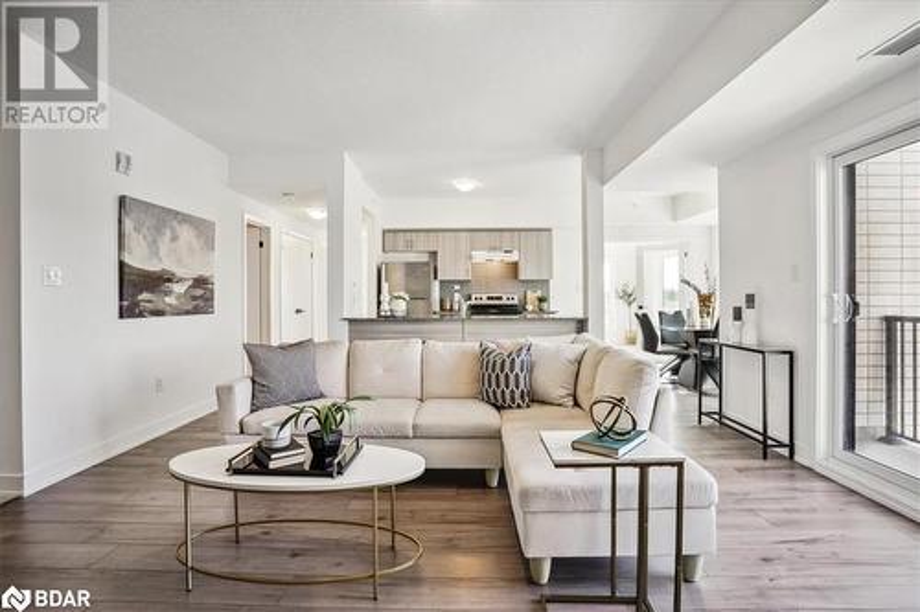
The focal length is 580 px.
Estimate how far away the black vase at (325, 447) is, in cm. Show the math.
Endpoints: (322, 430), (322, 469)
Physical size ≈ 15.0 cm
Apparent size = 469 - 430 = 39 px
Depth = focal length · physical size / apparent size = 580 · 15.0 / 39 = 223.1 cm
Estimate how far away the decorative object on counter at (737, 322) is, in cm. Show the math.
Endpoints: (737, 305), (737, 342)
Physical size ≈ 30.1 cm
Apparent size = 342 - 305 = 37 px
Depth = focal length · physical size / apparent size = 580 · 30.1 / 37 = 471.8 cm
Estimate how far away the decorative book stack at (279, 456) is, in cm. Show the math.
Endpoints: (252, 456), (306, 453)
Physical size ≈ 21.1 cm
Apparent size = √((306 - 252)² + (456 - 453)²) = 54 px
Depth = focal length · physical size / apparent size = 580 · 21.1 / 54 = 226.6 cm
